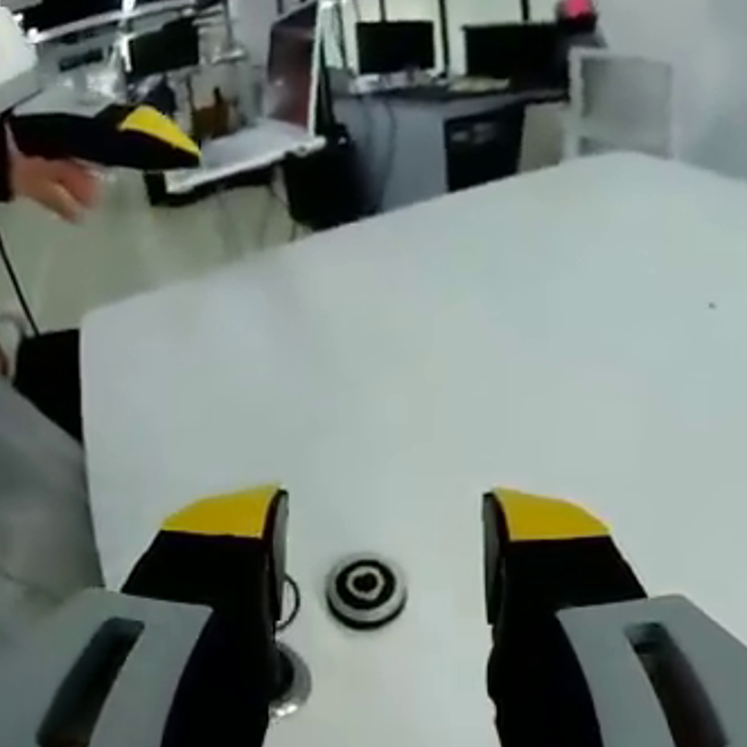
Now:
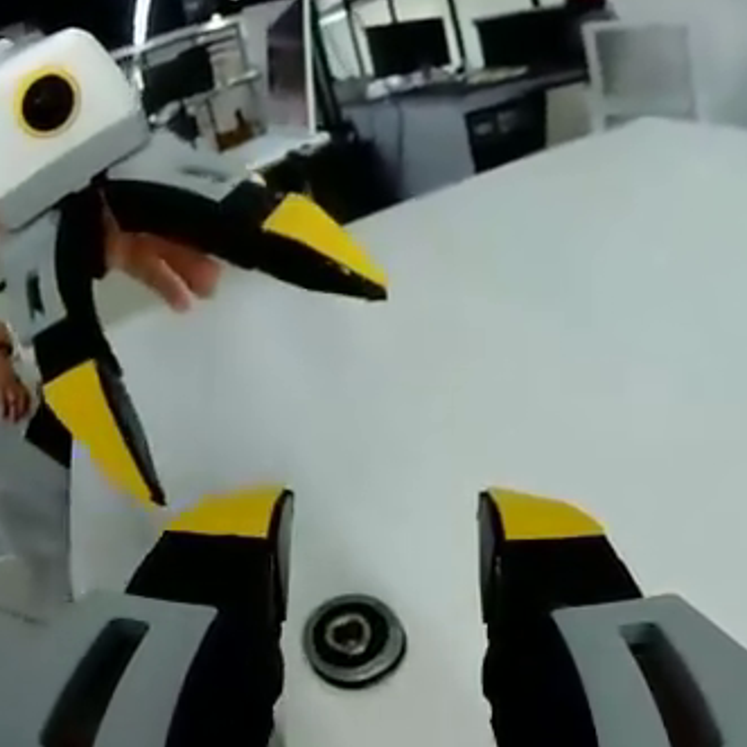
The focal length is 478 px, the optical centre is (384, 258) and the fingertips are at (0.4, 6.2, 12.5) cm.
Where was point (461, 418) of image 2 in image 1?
[445, 416]
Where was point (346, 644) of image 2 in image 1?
[363, 591]
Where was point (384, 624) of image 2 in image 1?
[393, 578]
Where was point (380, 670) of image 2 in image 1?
[392, 613]
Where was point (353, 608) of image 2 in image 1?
[368, 563]
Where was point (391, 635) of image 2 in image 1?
[398, 587]
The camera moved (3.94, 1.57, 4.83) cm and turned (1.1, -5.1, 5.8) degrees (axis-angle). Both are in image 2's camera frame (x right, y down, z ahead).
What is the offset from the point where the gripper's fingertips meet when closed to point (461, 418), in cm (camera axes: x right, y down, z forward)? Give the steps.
Match in image 1: (445, 416)
Lens distortion: small
Without the rotation = (445, 416) rotated by (-1.1, 5.1, -5.8) degrees = (506, 420)
Shift in x = 506 − 461 = 45 px
Pixels from centre = 506 − 384 = 122 px
Depth = (focal length × move right − pixels from centre × move ahead) ÷ shift = (478 × 3.94 − 122 × 4.83) ÷ 45 = (1883.32 − 589.26) ÷ 45 = 1294.06 ÷ 45 = 28.8 cm
Right of the camera ≈ 4.9 cm
Down from the camera ≈ 10.1 cm
From the fingertips = (right, down, depth) − fingertips = (4.9, 10.1, 28.8) − (0.4, 6.2, 12.5) = (4.5, 3.9, 16.3) cm
Between the fingers? no
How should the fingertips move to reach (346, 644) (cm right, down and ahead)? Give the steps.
Match in image 1: (363, 591)
Lens distortion: too large to triangulate
Estimated depth ≈ 14.4 cm
Right of the camera ≈ -1.5 cm
Down from the camera ≈ 15.3 cm
From the fingertips = (right, down, depth) − fingertips = (-1.5, 15.3, 14.4) − (0.4, 6.2, 12.5) = (-1.9, 9.1, 1.9) cm
Between the fingers? no
